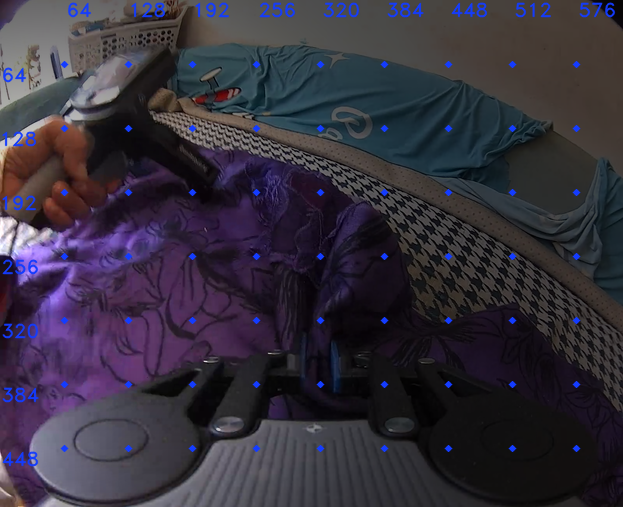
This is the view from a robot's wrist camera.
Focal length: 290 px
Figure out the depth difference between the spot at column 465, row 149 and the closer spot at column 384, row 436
About 27.8 cm
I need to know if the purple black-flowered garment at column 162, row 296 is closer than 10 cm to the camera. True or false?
False
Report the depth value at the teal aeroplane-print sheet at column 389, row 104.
About 37.0 cm
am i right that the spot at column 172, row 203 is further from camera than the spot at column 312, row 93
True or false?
False
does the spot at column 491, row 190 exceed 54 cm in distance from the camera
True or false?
False
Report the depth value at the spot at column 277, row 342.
About 17.6 cm
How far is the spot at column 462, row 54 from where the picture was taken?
About 32.6 cm
